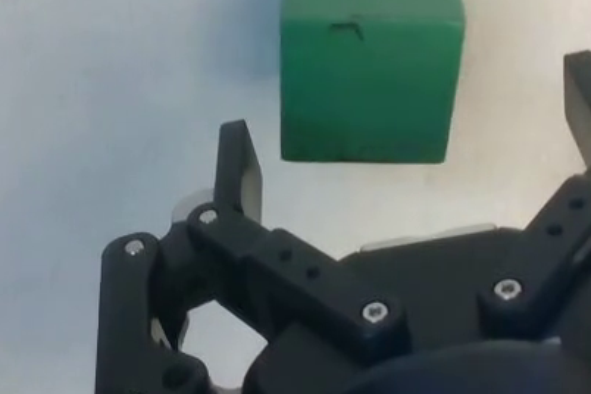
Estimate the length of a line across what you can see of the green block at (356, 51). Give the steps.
Physical size ≈ 4.8 cm
Opposite edges: (281, 51), (460, 51)
Size in the image = 460 - 281 = 179 px
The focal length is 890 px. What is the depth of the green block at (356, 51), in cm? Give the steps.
Distance = focal length * physical size / size in the image = 890 * 4.8 / 179 = 23.9 cm
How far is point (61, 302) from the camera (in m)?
0.388
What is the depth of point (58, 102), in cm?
31.8
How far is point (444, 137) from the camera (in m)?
0.262
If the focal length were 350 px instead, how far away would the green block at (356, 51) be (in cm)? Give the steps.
Distance = focal length * physical size / size in the image = 350 * 4.8 / 179 = 9.4 cm
